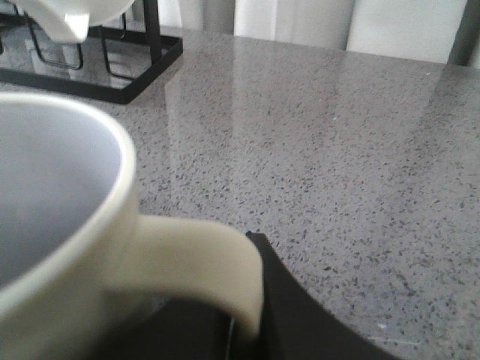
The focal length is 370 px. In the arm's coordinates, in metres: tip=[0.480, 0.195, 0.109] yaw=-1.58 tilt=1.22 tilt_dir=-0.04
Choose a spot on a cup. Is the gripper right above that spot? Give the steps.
Cup: pixel (85, 260)
Where the gripper would land: (241, 344)
Gap right in the picture ≈ -0.031 m
Gap up in the picture ≈ -0.028 m, after correcting for the viewing angle (in raw pixels, the point is above the landing spot)
Picture right, in the arm's axes = (cos(yaw), sin(yaw)) = (cos(-1.58), sin(-1.58)) = (-0.009, -1.000)
Picture up, in the arm's axes = (-sin(yaw), cos(yaw)) = (1.000, -0.009)
Move = gap right * picture right + gap up * picture up = -0.031 * (-0.009, -1.000) + (-0.028) * (1.000, -0.009) = (-0.028, 0.031) m
Goal = tip + move = (0.480, 0.195) + (-0.028, 0.031) = (0.452, 0.226) m
Distance to move = sqrt((-0.028)^2 + 0.031^2) = 0.042 m
Lined up (within 0.02 m)? 0.042 >= 0.02, so no
